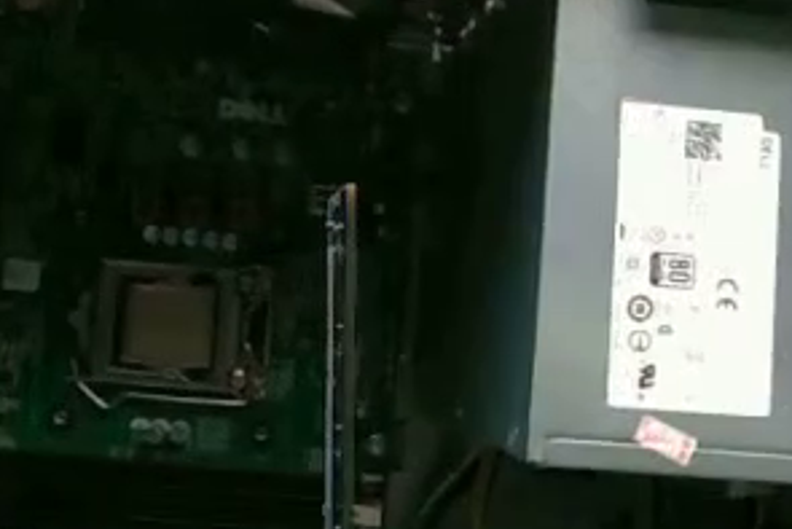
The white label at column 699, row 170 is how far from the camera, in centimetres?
27.3
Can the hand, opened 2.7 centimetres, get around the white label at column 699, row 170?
No.
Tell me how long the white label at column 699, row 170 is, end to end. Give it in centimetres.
7.7
